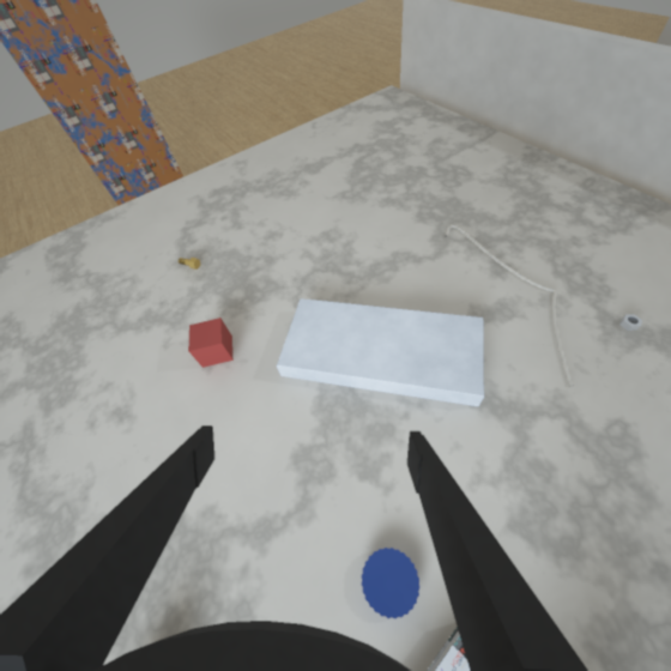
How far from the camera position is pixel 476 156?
0.611m

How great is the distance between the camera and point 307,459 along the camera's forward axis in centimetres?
34.9

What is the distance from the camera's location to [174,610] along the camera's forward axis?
0.291 meters

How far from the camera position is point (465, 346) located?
0.373 m

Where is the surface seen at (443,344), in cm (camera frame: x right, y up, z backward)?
(11.7, -1.0, -37.7)

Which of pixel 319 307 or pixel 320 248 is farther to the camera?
pixel 320 248

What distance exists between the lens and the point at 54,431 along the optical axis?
0.397m

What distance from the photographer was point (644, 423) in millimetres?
334

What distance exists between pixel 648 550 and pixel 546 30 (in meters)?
0.696

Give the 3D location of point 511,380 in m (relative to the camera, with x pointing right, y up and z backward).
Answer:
(0.187, -0.048, -0.373)

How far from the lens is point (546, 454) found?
32.8cm

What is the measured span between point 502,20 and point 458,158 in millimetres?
224

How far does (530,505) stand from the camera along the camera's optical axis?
0.306 metres

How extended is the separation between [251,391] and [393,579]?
0.228 metres

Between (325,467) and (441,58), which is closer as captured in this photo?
(325,467)

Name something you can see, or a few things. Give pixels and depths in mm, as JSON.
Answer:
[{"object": "cube", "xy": [210, 343], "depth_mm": 396}, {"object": "cap", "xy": [390, 582], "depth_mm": 276}, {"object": "box", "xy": [387, 350], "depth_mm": 381}, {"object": "bolt", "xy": [191, 263], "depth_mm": 513}, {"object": "nut", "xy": [632, 319], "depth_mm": 393}]

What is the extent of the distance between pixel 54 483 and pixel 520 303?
55.7 cm
